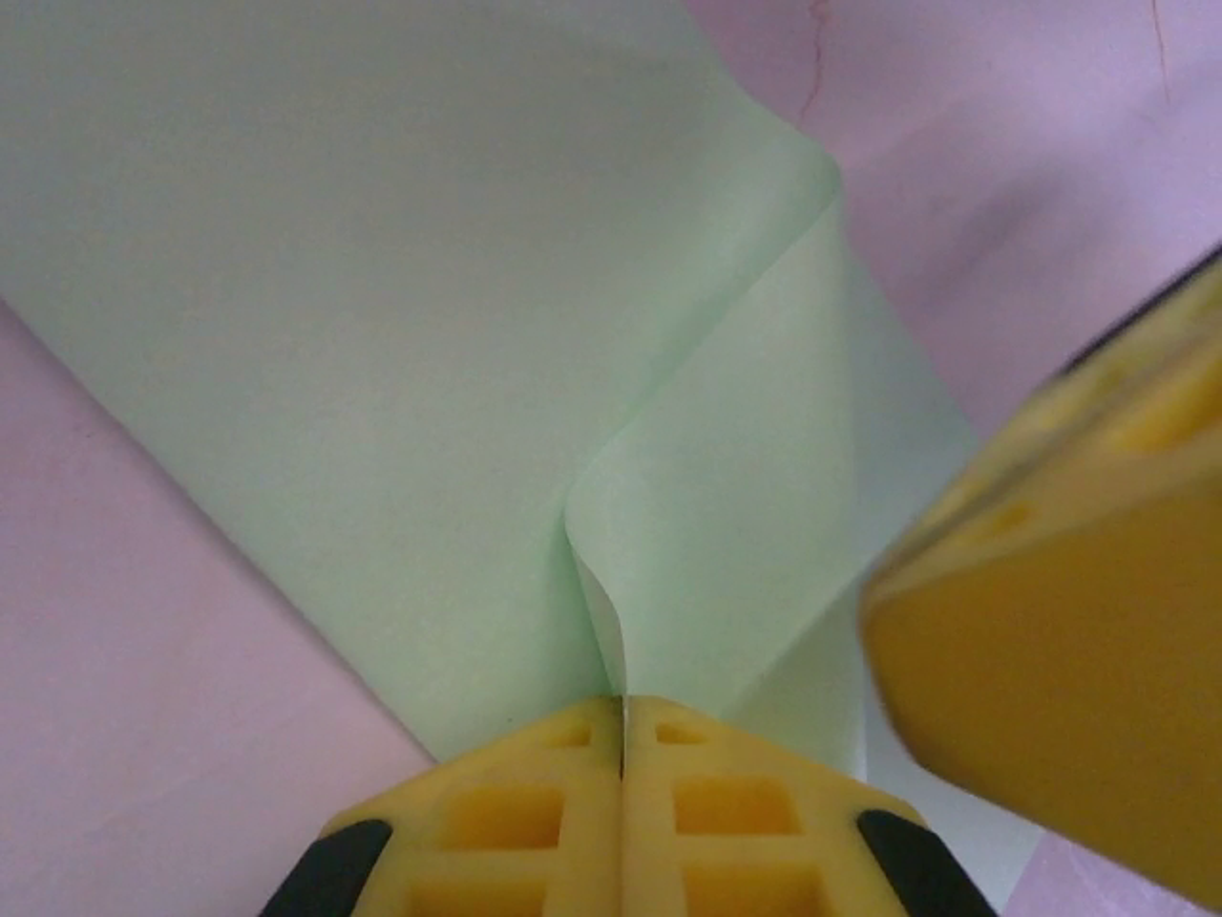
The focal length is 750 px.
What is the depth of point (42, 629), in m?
0.074
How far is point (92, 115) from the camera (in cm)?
8.1
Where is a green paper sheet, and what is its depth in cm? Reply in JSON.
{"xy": [455, 287], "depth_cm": 9.6}
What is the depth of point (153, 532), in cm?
7.9
